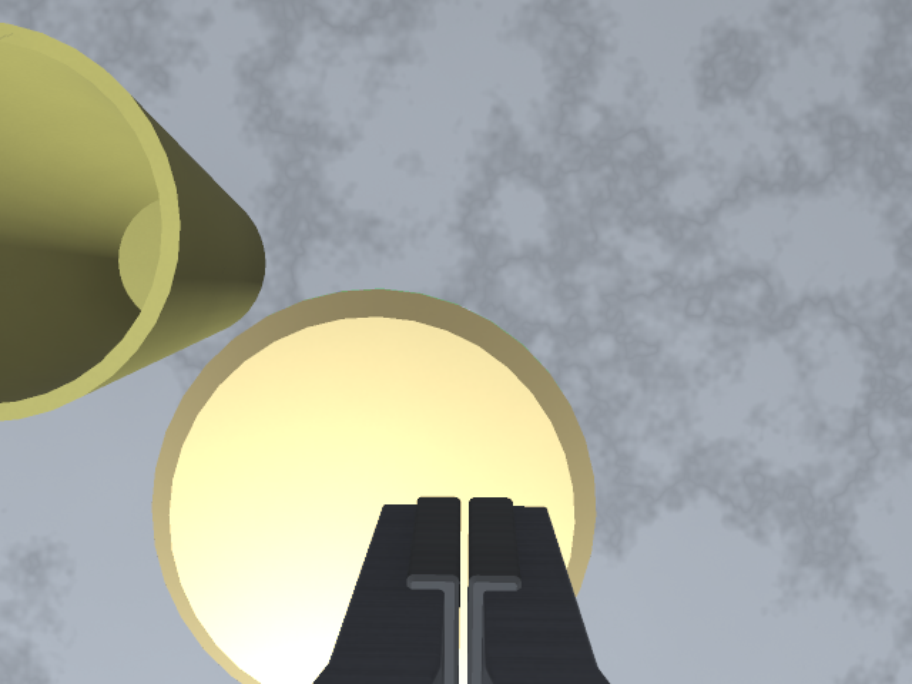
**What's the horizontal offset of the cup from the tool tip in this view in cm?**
left by 10.4 centimeters

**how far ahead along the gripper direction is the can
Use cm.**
1.1 centimeters

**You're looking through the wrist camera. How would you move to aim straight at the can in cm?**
left by 1.8 centimeters; up by 1.0 centimeters

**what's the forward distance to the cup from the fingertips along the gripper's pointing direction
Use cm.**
12.3 centimeters

